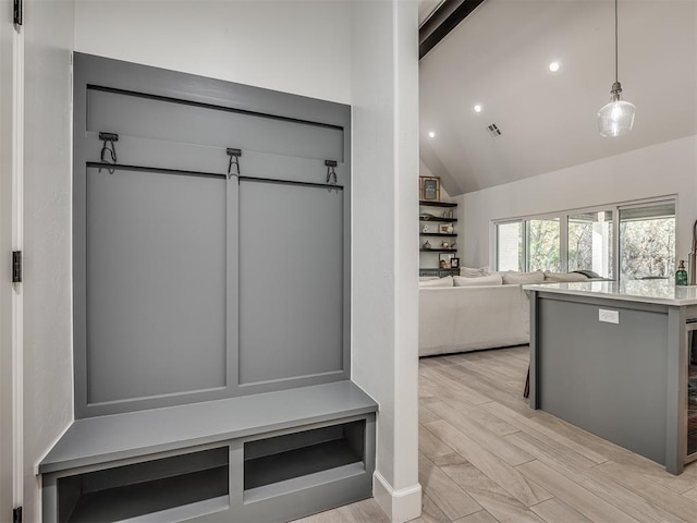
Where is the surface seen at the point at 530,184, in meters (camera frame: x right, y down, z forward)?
(3.36, -1.41, 6.58)

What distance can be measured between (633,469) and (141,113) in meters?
3.18

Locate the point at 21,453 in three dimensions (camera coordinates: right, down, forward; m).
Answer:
(-1.05, 0.62, 1.15)

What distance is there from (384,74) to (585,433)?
259 centimetres

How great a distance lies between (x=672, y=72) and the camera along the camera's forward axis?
4.05 metres

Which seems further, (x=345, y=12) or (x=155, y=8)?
(x=345, y=12)

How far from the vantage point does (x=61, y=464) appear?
1.26 meters

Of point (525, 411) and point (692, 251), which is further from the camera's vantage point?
point (692, 251)

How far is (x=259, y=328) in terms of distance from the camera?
1925 mm

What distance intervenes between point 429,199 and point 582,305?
593cm

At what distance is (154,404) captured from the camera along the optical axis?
5.61ft

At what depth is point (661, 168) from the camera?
469 centimetres

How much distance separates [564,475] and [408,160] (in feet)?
6.07

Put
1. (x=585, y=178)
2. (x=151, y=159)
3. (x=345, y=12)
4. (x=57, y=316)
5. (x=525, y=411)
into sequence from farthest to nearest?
(x=585, y=178) → (x=525, y=411) → (x=345, y=12) → (x=151, y=159) → (x=57, y=316)

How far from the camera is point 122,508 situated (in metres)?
1.51

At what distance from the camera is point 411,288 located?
1624 millimetres

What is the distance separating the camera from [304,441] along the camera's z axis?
199 centimetres

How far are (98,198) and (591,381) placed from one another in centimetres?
309

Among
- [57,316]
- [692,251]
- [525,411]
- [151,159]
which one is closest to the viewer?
[57,316]

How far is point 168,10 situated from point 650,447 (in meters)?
3.50

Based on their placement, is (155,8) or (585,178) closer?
(155,8)

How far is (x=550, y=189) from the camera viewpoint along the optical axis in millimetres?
6215

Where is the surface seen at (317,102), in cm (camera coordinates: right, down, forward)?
(-17, -89, 200)
